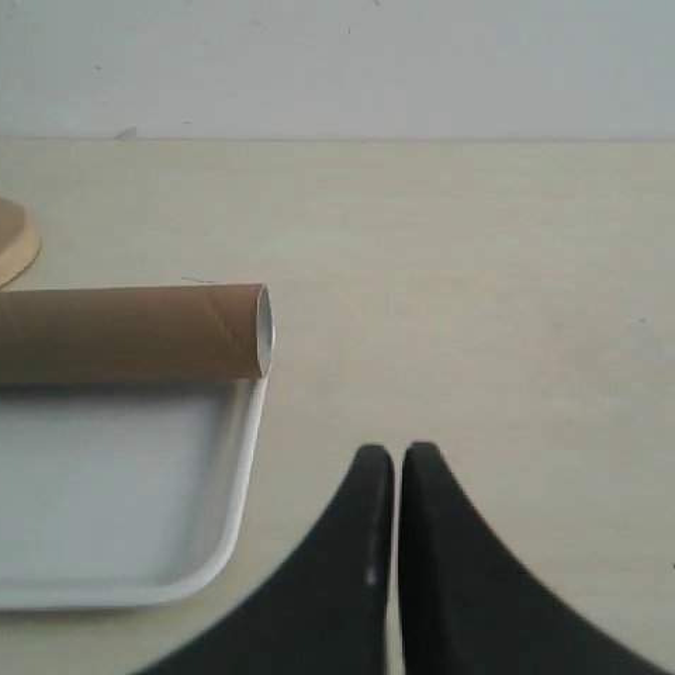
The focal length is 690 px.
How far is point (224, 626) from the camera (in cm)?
6.6
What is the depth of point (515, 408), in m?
0.378
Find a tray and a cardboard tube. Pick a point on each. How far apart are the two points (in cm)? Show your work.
Tray: at (101, 495), depth ≈ 32.7 cm
Cardboard tube: at (176, 331), depth ≈ 34.4 cm
Gap in the image plane ≈ 8.2 cm
Depth gap = 34.4 - 32.7 = 1.7 cm
Distance = √(gap in the image plane² + depth gap²) = √(8.2² + 1.7²) = 8.4 cm
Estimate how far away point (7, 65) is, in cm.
60.7
